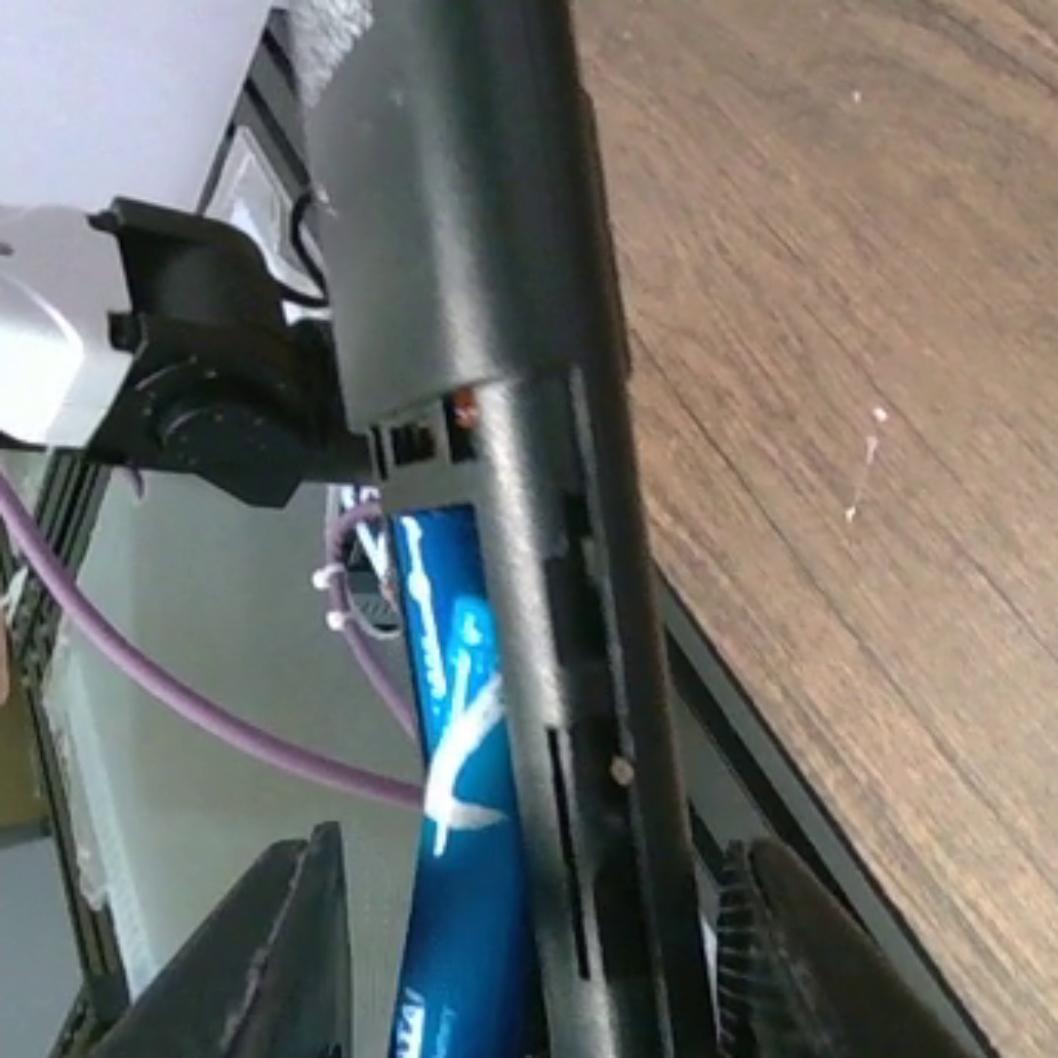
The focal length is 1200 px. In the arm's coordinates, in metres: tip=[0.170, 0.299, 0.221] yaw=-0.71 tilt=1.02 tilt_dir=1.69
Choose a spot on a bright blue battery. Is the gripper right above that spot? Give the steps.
Bright blue battery: pixel (469, 951)
Going straight down, the gripper lands at: (583, 909)
Offset right in the picture ≈ 0.003 m
Offset up in the picture ≈ -0.001 m
Picture right, in the arm's axes = (cos(yaw), sin(yaw)) = (cos(-0.71), sin(-0.71)) = (0.758, -0.652)
Picture up, in the arm's axes = (-sin(yaw), cos(yaw)) = (0.652, 0.758)
Move = offset right × picture right + offset up × picture up = 0.003 × (0.758, -0.652) + (-0.001) × (0.652, 0.758) = (0.002, -0.003) m
Goal = tip + move = (0.170, 0.299) + (0.002, -0.003) = (0.172, 0.296) m
Distance to move = √(0.002² + (-0.003)²) = 0.004 m
Lined up (within 0.02 m)? 0.004 < 0.02, so yes
